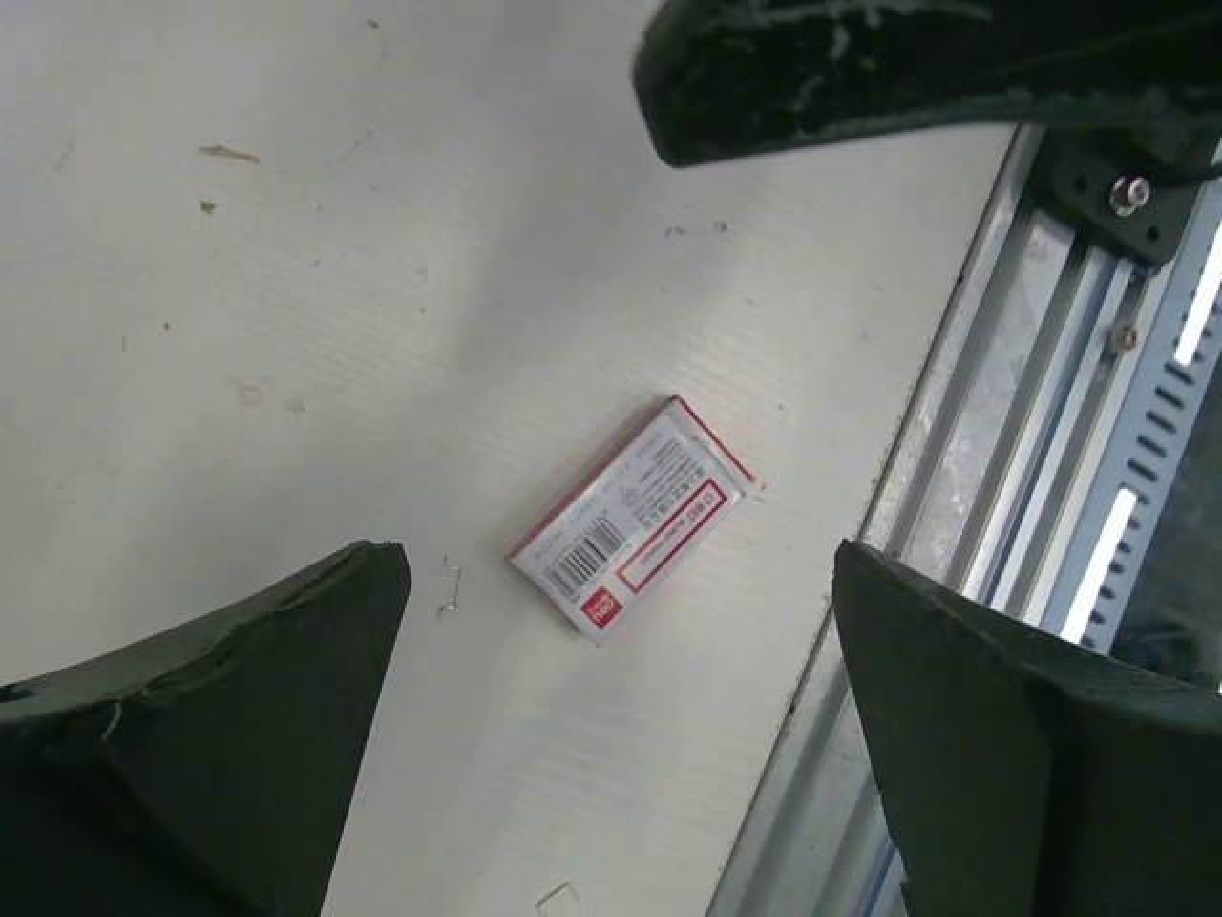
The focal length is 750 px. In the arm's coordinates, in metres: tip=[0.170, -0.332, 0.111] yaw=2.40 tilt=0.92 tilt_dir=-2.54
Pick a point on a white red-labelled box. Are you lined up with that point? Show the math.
White red-labelled box: pixel (604, 549)
Going straight down, the gripper lands at: (540, 527)
Offset right in the image ≈ 0.020 m
Offset up in the image ≈ -0.007 m
Image right, in the arm's axes = (cos(yaw), sin(yaw)) = (cos(2.40), sin(2.40)) = (-0.737, 0.675)
Image up, in the arm's axes = (-sin(yaw), cos(yaw)) = (-0.675, -0.737)
Move = offset right * image right + offset up * image up = 0.020 * (-0.737, 0.675) + (-0.007) * (-0.675, -0.737) = (-0.010, 0.019) m
Target = tip + move = (0.170, -0.332) + (-0.010, 0.019) = (0.160, -0.313) m
Length of the move = sqrt((-0.010)^2 + 0.019^2) = 0.021 m
Lined up (within 0.02 m)? 0.021 >= 0.02, so no
